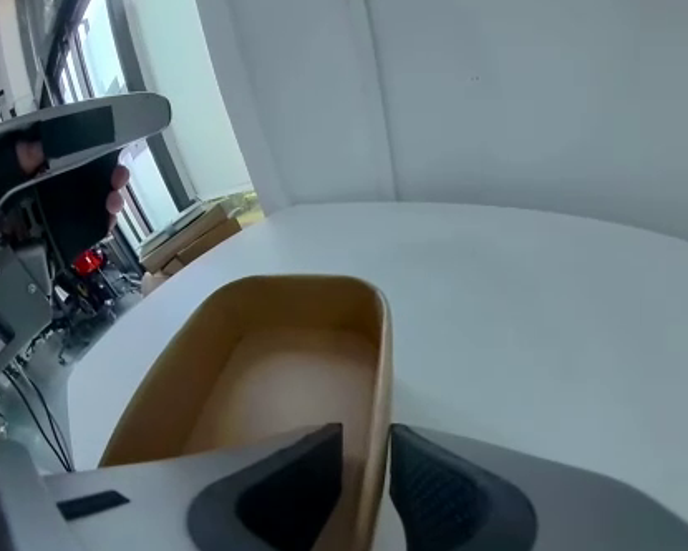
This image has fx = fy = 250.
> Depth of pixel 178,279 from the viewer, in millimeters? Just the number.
449
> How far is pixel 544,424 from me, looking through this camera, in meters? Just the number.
0.115
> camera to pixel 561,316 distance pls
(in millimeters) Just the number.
177
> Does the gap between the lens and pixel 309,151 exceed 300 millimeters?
yes
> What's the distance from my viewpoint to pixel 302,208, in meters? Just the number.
0.614
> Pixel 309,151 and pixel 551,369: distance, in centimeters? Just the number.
60.5
